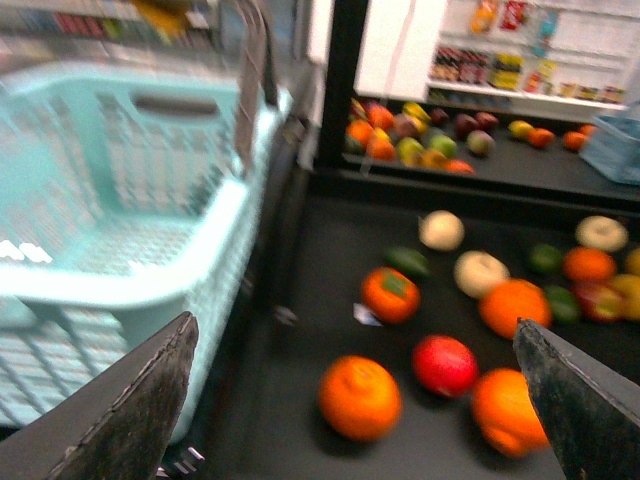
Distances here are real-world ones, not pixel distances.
Give me the direct distance from the point at (155, 373) to the point at (561, 308). Best guess: 768 mm.
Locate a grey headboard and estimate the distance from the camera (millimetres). I can't see the grey headboard here.
Does the photo show a teal basket? yes
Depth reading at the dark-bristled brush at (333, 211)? I don't see a dark-bristled brush.
